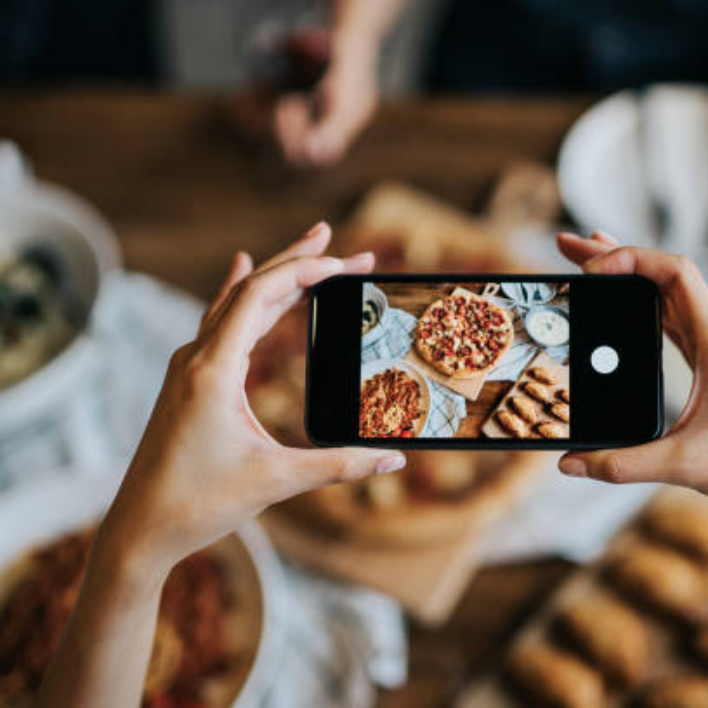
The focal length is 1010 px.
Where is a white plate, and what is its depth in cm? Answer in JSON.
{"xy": [629, 183], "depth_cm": 111.9}
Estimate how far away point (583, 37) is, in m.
1.318
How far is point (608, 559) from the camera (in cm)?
96.4
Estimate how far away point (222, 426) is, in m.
0.634
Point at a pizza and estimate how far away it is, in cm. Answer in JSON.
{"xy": [419, 497], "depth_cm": 98.1}
